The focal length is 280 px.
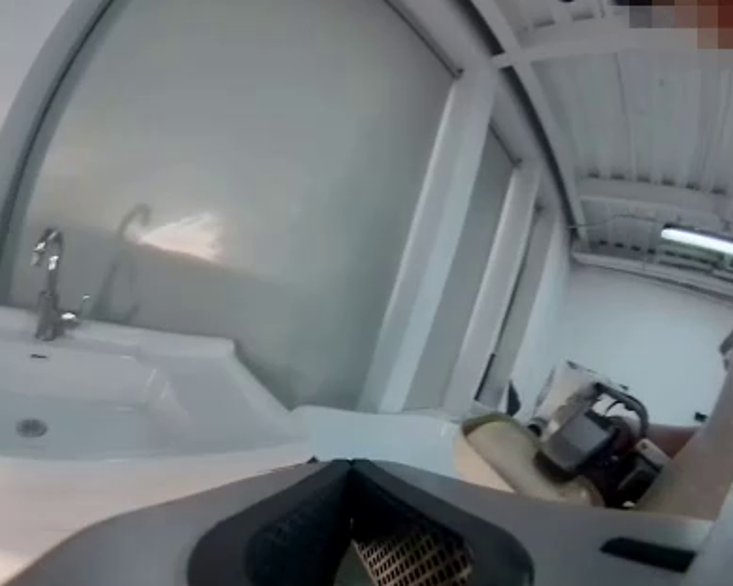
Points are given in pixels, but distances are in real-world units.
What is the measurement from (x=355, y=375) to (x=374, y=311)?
34.0cm

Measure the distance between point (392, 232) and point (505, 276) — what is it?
1072 millimetres

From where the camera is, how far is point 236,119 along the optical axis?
2.713ft

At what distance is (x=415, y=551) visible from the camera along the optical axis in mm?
63

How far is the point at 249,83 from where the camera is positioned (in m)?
0.825

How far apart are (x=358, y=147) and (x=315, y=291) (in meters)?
0.643

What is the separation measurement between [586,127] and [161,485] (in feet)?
9.251

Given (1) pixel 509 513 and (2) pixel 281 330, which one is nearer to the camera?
(1) pixel 509 513

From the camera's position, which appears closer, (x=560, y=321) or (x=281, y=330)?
(x=281, y=330)

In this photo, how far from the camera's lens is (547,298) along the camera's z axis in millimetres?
2641

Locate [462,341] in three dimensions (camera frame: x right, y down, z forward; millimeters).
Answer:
(706, 351, 2012)

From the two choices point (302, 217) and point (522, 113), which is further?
point (522, 113)

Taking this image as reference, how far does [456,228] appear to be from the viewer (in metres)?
1.455

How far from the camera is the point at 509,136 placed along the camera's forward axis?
1.829 metres

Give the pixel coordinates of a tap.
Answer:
[49,294]

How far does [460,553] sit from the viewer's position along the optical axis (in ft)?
0.165

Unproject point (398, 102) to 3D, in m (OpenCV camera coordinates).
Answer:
(0.162, -0.927, 1.265)

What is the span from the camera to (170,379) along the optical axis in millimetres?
557
